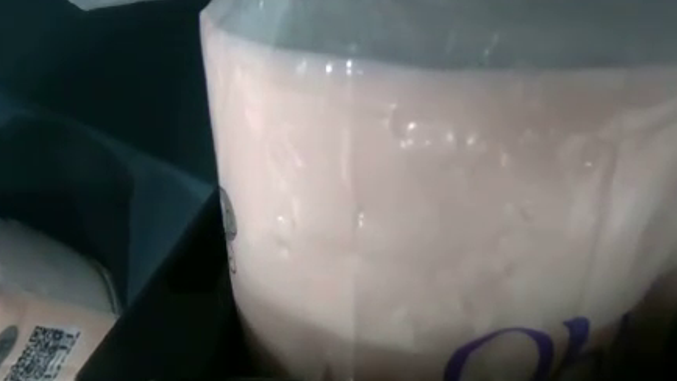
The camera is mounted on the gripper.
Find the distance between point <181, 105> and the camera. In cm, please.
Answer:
33.0
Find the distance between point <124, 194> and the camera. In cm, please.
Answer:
31.1
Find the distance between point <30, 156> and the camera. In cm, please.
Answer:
32.3
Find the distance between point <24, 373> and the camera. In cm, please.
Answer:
21.0
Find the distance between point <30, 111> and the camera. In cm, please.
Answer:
33.4
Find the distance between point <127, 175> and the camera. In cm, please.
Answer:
31.6
